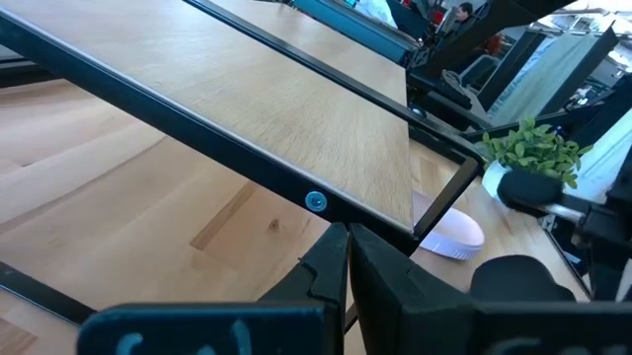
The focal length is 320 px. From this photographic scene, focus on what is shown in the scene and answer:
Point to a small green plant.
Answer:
[534,148]

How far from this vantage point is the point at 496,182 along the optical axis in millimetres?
661

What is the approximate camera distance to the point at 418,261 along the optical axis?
379 mm

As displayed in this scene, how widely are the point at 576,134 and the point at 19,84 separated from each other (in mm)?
935

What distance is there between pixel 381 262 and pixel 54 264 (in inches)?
8.73

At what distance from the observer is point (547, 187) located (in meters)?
0.242

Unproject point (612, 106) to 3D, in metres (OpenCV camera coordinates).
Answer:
(0.604, -0.154, 0.651)

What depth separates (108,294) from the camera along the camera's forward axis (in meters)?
0.197

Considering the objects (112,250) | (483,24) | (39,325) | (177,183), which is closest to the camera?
(39,325)

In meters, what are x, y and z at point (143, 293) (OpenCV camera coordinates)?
(-0.114, 0.073, 0.206)

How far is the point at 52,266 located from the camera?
19.7cm

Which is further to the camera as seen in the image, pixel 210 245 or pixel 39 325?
pixel 210 245

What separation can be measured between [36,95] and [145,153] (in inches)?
4.94

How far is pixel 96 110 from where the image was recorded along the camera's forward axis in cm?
33.2

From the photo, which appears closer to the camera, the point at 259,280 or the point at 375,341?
the point at 375,341

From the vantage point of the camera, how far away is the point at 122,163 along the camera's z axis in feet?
0.953

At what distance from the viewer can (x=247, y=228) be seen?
0.280 m
